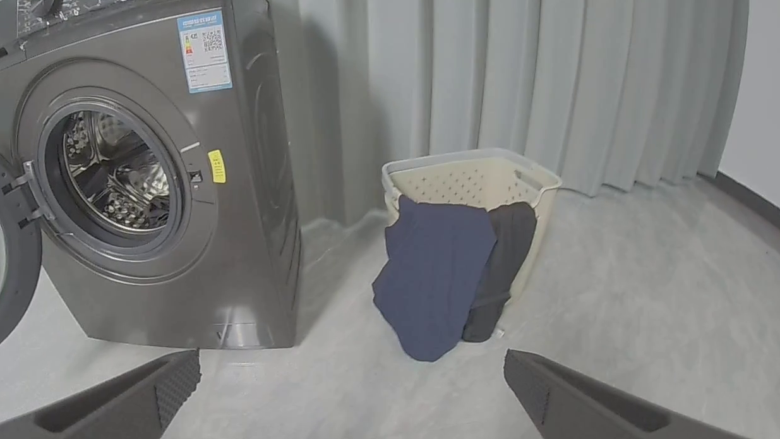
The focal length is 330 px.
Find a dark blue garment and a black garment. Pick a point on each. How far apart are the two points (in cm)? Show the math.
Dark blue garment: pixel (438, 245), depth ≈ 58.0 cm
Black garment: pixel (513, 221), depth ≈ 61.2 cm
Gap in the image plane ≈ 17.3 cm
Depth gap = 61.2 - 58.0 = 3.2 cm
Total distance = sqrt(gap in the image plane^2 + depth gap^2) = sqrt(17.3^2 + 3.2^2) = 17.6 cm
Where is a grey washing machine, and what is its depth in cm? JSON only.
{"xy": [126, 79], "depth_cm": 44.0}
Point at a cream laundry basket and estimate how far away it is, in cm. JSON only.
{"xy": [475, 177], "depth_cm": 87.3}
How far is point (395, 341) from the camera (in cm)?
73.7
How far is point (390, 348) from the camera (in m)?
0.720
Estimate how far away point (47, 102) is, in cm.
44.5
